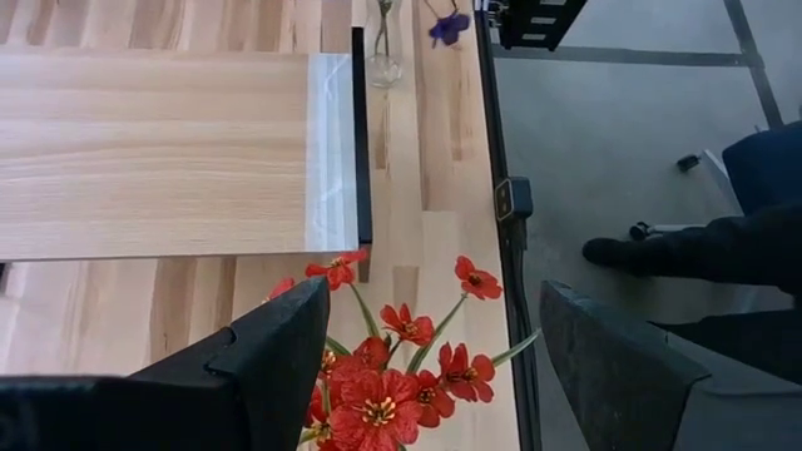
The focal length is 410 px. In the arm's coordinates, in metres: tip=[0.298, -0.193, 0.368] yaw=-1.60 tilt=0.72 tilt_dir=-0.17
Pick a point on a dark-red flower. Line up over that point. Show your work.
Dark-red flower: pixel (414, 330)
Going straight down, the gripper lands at: (374, 362)
Gap right in the image ≈ 0.011 m
Gap up in the image ≈ 0.007 m
Image right, in the arm's axes = (cos(yaw), sin(yaw)) = (cos(-1.60), sin(-1.60)) = (-0.029, -1.000)
Image up, in the arm's axes = (-sin(yaw), cos(yaw)) = (1.000, -0.029)
Move = gap right × image right + gap up × image up = 0.011 × (-0.029, -1.000) + 0.007 × (1.000, -0.029) = (0.007, -0.011) m
New position = tip + move = (0.298, -0.193) + (0.007, -0.011) = (0.305, -0.204) m
Length of the move = √(0.007² + (-0.011)²) = 0.013 m
Lined up before moving (within 0.02 m)? 0.013 < 0.02, so yes
